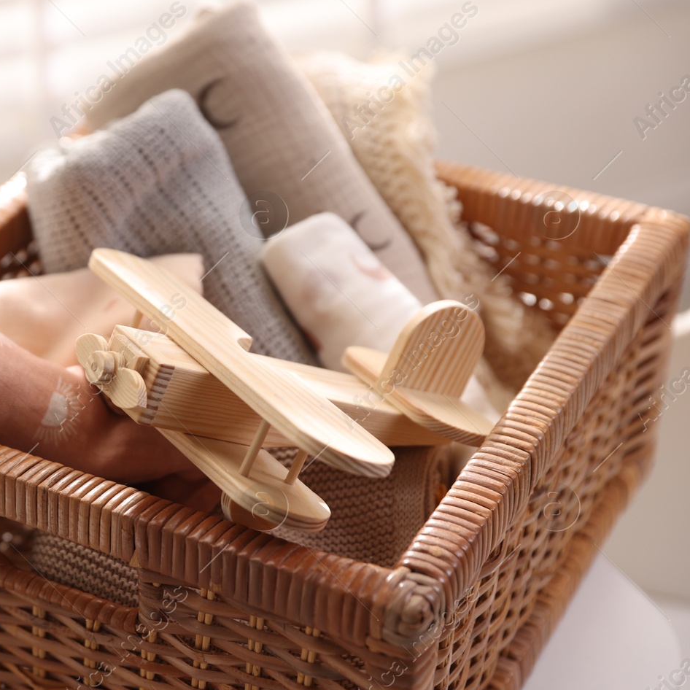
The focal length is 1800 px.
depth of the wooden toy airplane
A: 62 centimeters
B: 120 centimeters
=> A
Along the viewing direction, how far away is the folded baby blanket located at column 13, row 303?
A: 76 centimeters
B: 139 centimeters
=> A
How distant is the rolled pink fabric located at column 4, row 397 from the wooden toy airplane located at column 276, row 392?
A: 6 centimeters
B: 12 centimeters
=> B
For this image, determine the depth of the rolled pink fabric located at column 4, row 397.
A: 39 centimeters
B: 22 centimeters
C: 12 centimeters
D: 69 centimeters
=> D
